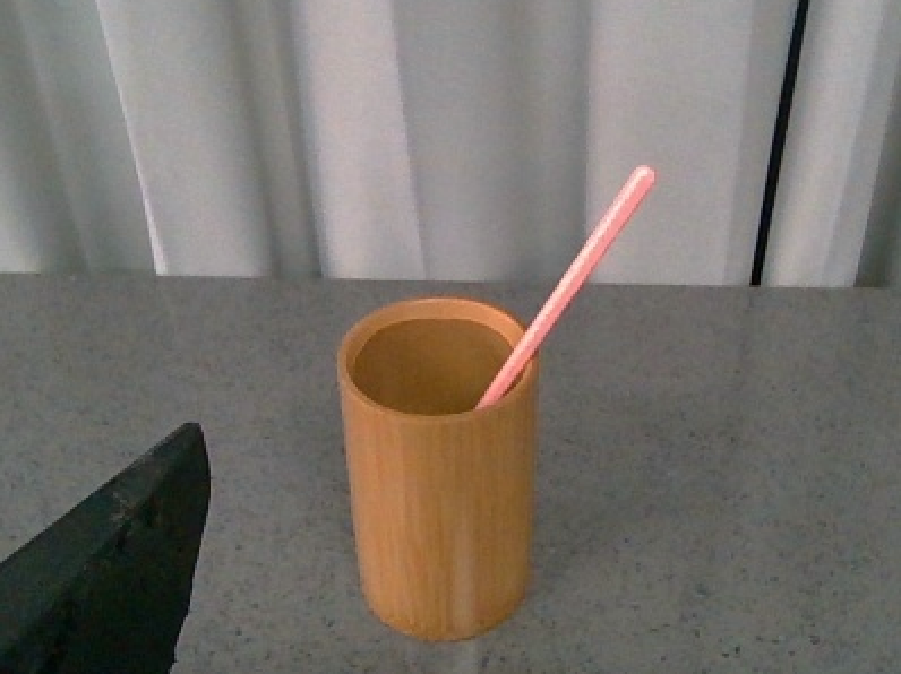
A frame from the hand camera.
Across, is the holder seen at 438,476 bigger than 4 cm?
A: No B: Yes
Answer:
B: Yes
The chopstick seen at 562,288 to the holder seen at 438,476, how far?
A: 4.4 cm B: 8.4 cm C: 2.3 cm
Answer:
B: 8.4 cm
How long is the holder seen at 438,476, measured along its longest visible side?
A: 14.7 cm B: 6.8 cm
Answer:
A: 14.7 cm
The chopstick seen at 562,288 is how far from the camera?
A: 47.9 cm B: 16.7 cm C: 23.7 cm D: 33.7 cm
Answer:
D: 33.7 cm
